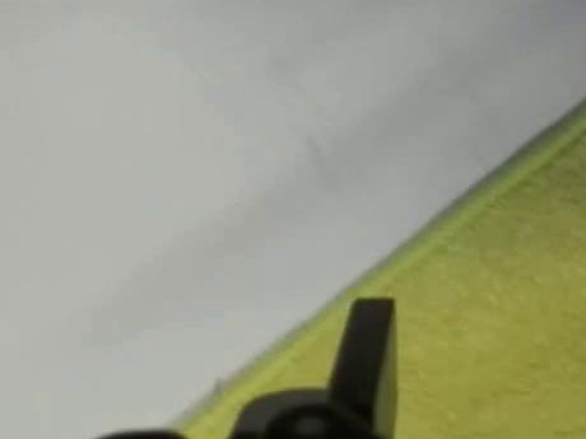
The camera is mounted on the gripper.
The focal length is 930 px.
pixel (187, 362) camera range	272 mm
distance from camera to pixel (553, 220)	239 mm
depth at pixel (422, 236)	248 mm
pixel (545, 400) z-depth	256 mm
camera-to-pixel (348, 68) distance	237 mm
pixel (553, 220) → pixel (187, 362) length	109 mm
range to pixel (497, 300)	249 mm
